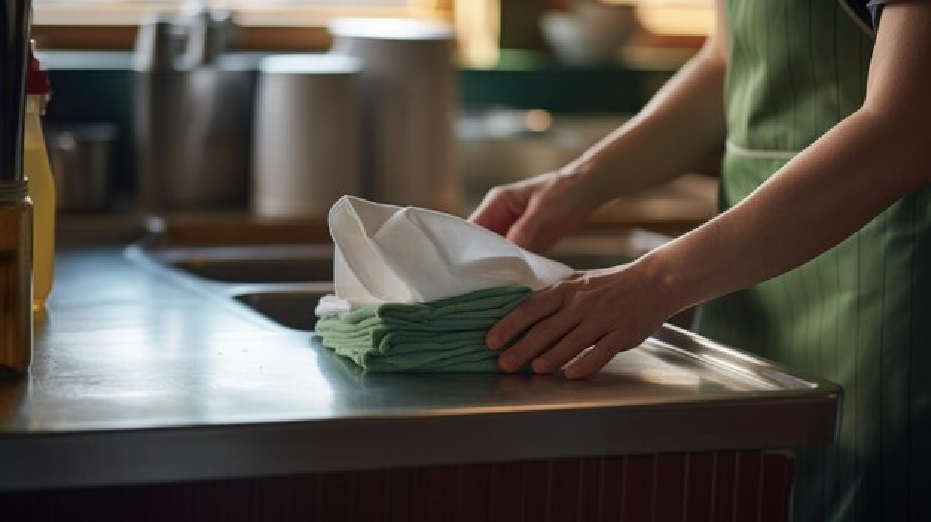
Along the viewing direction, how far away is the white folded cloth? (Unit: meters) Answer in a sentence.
Relative to the camera, the white folded cloth sits at a depth of 2.17m.
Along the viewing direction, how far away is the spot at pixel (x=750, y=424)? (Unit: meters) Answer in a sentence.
Relative to the camera, the spot at pixel (x=750, y=424) sits at a depth of 2.07m.
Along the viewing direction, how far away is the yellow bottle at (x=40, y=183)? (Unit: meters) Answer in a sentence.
Relative to the camera, the yellow bottle at (x=40, y=183) sits at a depth of 2.41m.
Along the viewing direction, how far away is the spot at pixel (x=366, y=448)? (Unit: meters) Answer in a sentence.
Relative to the camera, the spot at pixel (x=366, y=448) sits at a depth of 1.97m.
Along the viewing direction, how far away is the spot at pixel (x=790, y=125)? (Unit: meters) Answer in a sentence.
Relative to the camera, the spot at pixel (x=790, y=125) sits at a depth of 2.52m.
